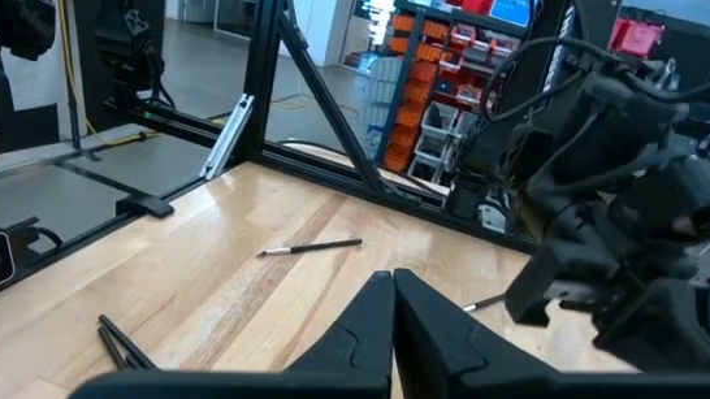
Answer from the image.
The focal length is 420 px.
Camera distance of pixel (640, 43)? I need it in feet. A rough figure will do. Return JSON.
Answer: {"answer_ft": 6}
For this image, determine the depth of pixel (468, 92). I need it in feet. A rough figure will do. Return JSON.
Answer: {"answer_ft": 8}
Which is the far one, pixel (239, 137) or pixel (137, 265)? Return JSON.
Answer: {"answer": "pixel (239, 137)"}
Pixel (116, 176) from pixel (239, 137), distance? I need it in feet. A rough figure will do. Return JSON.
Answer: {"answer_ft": 7}
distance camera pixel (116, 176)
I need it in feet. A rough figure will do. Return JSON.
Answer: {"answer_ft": 8}
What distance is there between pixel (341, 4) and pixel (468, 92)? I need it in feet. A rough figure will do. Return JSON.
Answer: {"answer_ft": 10}
